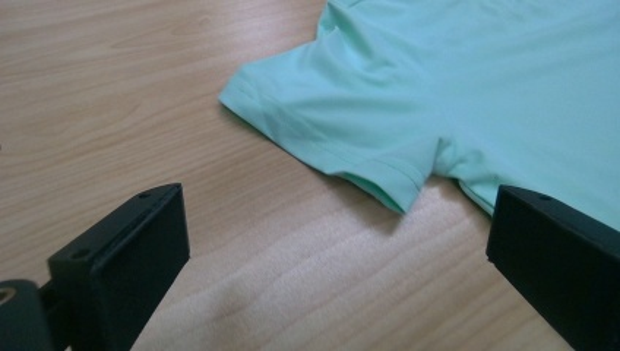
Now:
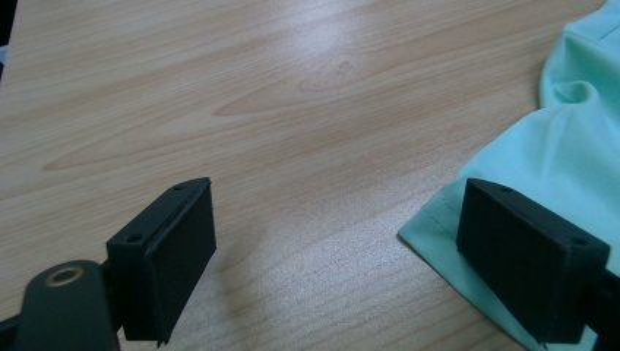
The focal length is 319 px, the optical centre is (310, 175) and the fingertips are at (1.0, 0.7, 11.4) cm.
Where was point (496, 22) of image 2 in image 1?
out of view
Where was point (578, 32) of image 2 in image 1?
[335, 0]
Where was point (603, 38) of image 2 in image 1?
[353, 5]
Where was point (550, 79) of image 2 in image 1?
[321, 25]
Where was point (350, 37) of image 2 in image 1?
[209, 5]
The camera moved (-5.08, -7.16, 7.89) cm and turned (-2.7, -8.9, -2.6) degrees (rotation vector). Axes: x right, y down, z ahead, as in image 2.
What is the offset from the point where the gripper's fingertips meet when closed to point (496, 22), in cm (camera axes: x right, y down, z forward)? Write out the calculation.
Same point in image 1: out of view, so can't triangulate
Depth by eye: about 15.3 cm
Right of the camera: about 9.1 cm
Down from the camera: about -7.4 cm
Offset = (right, down, depth) - fingertips = (9.1, -7.4, 15.3) - (1.0, 0.7, 11.4) = (8.1, -8.1, 3.9) cm
Between the fingers? no
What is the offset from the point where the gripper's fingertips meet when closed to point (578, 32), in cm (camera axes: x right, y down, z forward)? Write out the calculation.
Same point in image 1: (335, 0)
Lens distortion: small
Corrected for the turn = (335, 0) rotated by (2.7, 8.9, 2.6) degrees = (396, -23)
Disparity in x = 396 - 578 = -182 px
Pixels from centre = 396 - 310 = 86 px
Depth = (focal length * move right - pixels from centre * move ahead) / disparity = (319 * (-5.08) - 86 * 7.89) / (-182) = (-1620.52 - 678.54) / (-182) = -2299.06 / (-182) = 12.6 cm
Right of the camera = (x - centre x) * depth / focal length = (578 - 310) * 12.6 / 319 = 10.6 cm
Down from the camera = (y - centre y) * depth / focal length = (32 - 175) * 12.6 / 319 = -5.6 cm
Offset = (right, down, depth) - fingertips = (10.6, -5.6, 12.6) - (1.0, 0.7, 11.4) = (9.6, -6.3, 1.2) cm
Between the fingers? no
